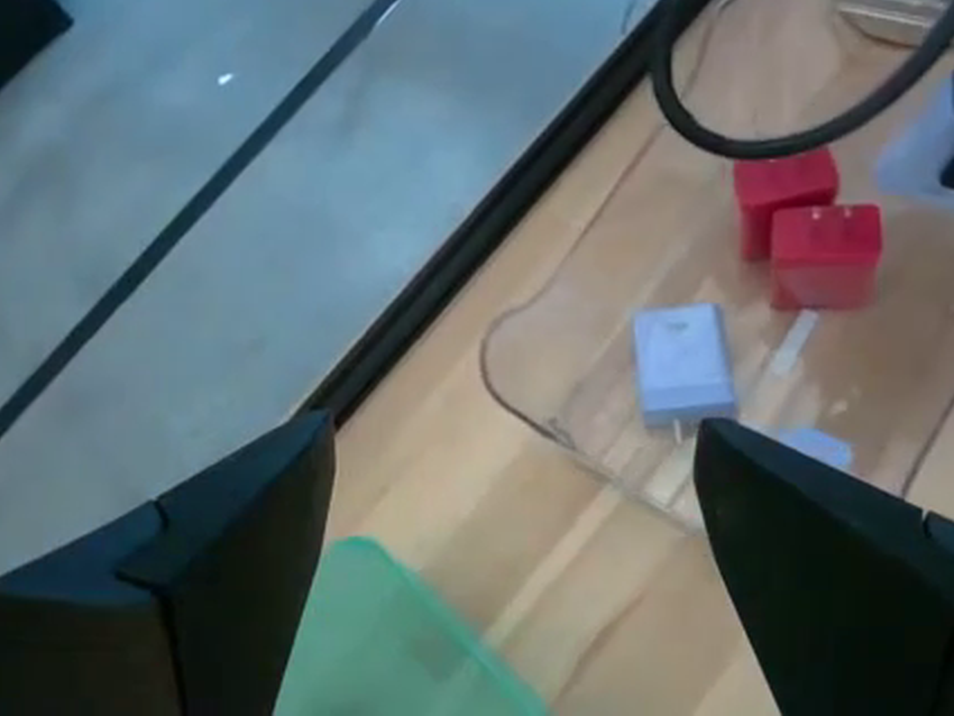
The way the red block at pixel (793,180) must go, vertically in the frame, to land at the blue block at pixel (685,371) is down.
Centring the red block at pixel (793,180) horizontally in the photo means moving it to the left.
